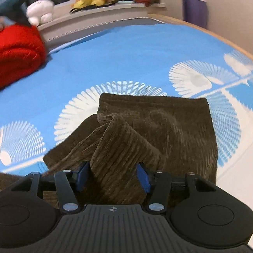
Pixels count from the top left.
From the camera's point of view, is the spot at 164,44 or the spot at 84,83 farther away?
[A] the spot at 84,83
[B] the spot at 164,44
[B]
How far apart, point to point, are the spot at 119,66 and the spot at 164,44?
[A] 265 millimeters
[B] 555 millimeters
[A]
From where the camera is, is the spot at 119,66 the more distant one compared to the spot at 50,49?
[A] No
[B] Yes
[A]
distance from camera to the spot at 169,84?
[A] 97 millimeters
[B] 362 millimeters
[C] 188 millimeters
[B]
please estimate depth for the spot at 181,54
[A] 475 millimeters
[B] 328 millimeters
[A]
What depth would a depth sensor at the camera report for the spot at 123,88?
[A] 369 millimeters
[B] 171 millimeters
[A]
